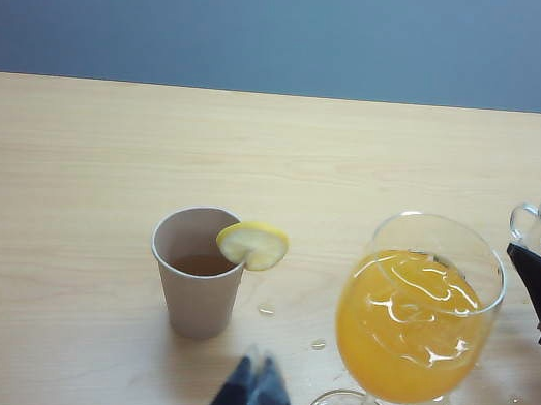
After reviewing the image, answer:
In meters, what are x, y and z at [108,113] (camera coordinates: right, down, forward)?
(-0.216, -0.120, 0.640)

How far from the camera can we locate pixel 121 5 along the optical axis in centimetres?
154.6

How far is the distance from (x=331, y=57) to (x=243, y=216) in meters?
1.330

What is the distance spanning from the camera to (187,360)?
0.387 metres

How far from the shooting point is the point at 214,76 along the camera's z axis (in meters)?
1.726

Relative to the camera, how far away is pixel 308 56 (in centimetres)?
169.3

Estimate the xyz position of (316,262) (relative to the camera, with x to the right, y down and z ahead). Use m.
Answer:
(0.047, 0.062, 0.478)

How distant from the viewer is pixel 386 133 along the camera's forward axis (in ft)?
2.247

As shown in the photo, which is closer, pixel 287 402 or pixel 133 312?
pixel 287 402

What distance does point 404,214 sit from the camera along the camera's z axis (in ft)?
1.714

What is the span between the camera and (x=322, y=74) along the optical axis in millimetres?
1749

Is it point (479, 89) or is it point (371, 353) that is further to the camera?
point (479, 89)

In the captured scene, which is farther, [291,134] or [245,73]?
[245,73]

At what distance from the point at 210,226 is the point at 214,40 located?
1381 mm

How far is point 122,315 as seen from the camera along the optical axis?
412 millimetres

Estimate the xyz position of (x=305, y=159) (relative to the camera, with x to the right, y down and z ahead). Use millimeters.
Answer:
(46, -56, 612)

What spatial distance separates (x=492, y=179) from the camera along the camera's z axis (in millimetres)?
626

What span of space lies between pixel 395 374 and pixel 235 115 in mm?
502

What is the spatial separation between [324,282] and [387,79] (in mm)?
1491

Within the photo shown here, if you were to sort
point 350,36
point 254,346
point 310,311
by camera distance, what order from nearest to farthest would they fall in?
1. point 254,346
2. point 310,311
3. point 350,36

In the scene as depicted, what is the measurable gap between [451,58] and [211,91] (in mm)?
1356

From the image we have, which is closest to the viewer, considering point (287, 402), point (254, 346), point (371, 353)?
point (371, 353)

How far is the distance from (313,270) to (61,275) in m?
0.233
